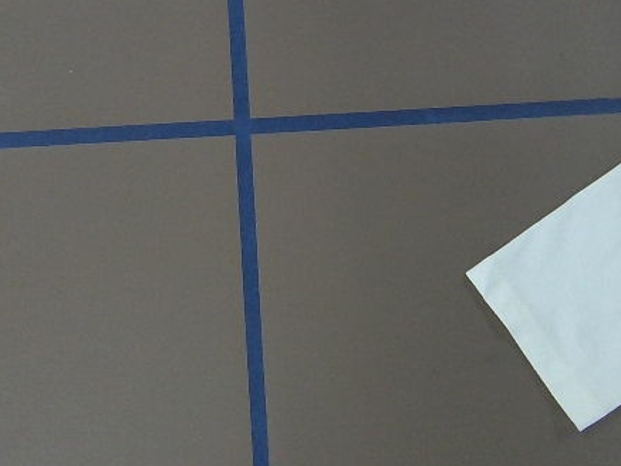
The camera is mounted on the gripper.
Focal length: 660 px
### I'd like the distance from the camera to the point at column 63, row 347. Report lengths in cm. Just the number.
41.2

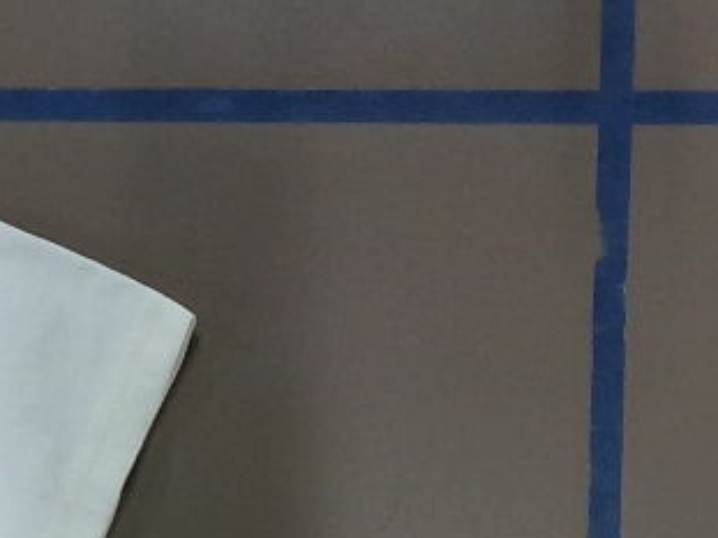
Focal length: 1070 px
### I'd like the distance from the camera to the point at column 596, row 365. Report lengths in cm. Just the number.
32.6

